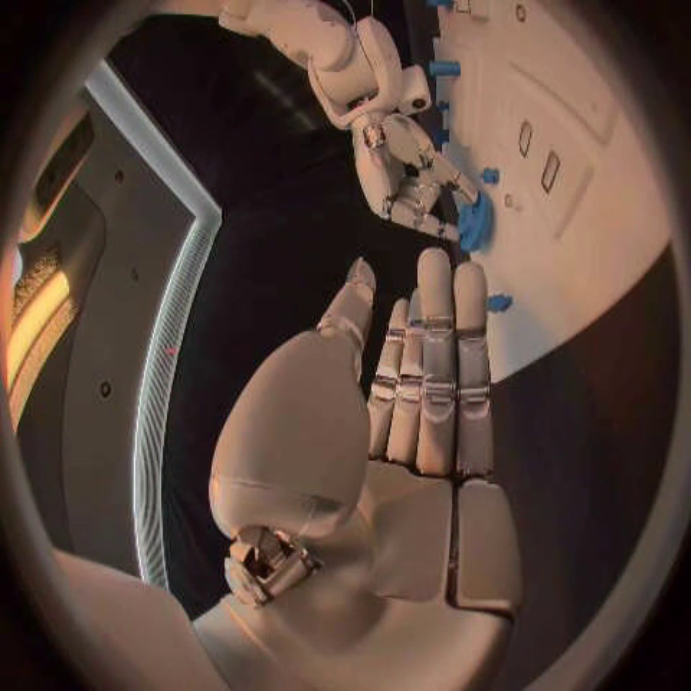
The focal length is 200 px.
(1) From the camera, how far is pixel <495, 343> (millimeters)?
Solution: About 208 mm
(2) What's the as-the-crow-flies distance from pixel <481, 236> to pixel <254, 190> (millimeters)?
Solution: About 1842 mm
(3) How do pixel <277, 248> and pixel <265, 179> compare, which is closer to the camera?
Solution: Pixel <277, 248>
(4) depth of pixel <481, 236>
Use millimeters.
Solution: About 195 mm
